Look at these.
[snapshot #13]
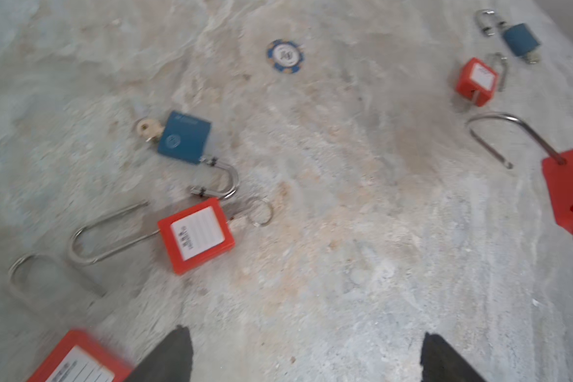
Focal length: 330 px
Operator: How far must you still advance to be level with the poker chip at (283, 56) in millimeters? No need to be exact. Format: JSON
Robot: {"result_mm": 293}
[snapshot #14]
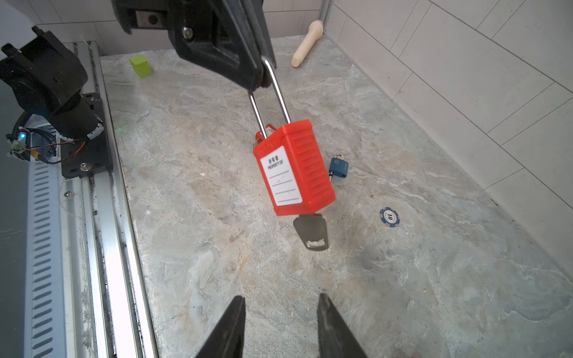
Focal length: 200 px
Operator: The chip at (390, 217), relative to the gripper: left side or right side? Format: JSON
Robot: {"result": "right"}
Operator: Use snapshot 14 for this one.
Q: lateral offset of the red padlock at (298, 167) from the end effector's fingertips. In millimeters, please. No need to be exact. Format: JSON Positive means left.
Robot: {"left_mm": -12}
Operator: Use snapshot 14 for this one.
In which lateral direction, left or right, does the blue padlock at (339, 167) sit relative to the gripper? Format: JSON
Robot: {"result": "right"}
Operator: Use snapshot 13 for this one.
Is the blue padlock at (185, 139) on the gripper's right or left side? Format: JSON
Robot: {"result": "left"}
